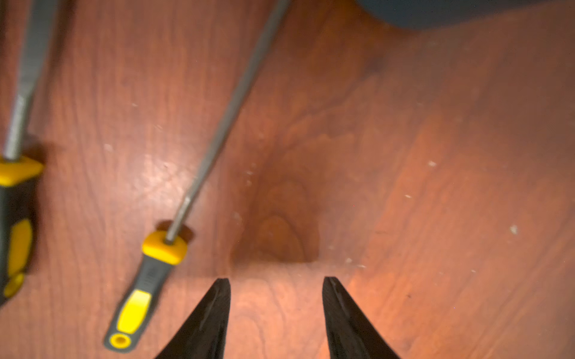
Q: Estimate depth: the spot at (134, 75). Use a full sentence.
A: The spot at (134, 75) is at a depth of 0.072 metres.
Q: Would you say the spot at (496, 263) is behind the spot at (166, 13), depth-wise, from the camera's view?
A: Yes.
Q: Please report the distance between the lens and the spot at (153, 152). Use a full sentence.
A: The spot at (153, 152) has a depth from the camera of 0.081 metres.
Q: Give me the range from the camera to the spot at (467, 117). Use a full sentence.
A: The spot at (467, 117) has a depth from the camera of 0.094 metres.
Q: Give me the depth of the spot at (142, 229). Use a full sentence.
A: The image puts the spot at (142, 229) at a depth of 0.090 metres.
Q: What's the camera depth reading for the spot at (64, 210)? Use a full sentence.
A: The estimated depth of the spot at (64, 210) from the camera is 0.083 metres.
